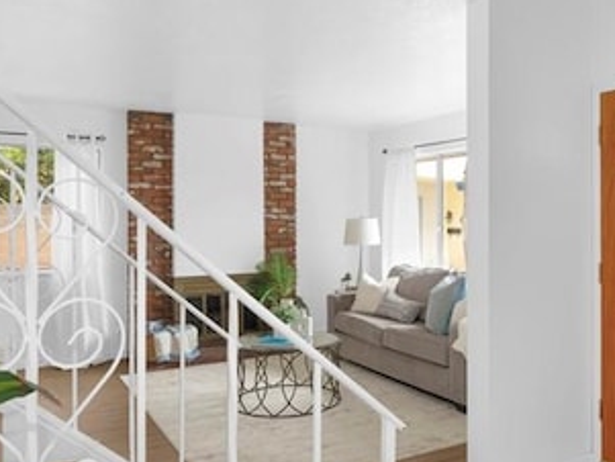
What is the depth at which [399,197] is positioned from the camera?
7.08 meters

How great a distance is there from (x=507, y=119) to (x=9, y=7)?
2629mm

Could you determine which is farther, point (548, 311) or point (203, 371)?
point (203, 371)

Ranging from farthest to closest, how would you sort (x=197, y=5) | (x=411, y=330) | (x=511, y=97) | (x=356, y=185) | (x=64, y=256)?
(x=356, y=185)
(x=64, y=256)
(x=411, y=330)
(x=197, y=5)
(x=511, y=97)

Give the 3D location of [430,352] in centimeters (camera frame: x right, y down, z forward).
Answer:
(90, 89, 456)

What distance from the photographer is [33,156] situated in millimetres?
1801

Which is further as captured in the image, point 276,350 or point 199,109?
point 199,109

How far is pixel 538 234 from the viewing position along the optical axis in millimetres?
2947

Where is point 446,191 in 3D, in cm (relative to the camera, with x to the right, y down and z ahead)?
(151, -43, 671)

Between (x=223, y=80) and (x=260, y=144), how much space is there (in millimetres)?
1745

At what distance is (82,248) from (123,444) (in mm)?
2693

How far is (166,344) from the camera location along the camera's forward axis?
6.10 meters

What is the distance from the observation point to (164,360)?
6.05 meters

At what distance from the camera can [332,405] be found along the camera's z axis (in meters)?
4.41

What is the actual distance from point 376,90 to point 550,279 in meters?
2.85

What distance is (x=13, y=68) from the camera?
4.85 m

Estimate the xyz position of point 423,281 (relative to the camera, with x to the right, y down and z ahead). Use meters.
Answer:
(1.05, 0.44, 5.55)

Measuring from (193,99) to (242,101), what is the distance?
423 mm

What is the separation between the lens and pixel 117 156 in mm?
6440

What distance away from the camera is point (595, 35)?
3.08 metres

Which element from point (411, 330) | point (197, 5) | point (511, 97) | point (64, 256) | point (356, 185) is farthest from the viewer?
point (356, 185)

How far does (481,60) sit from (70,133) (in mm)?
4425
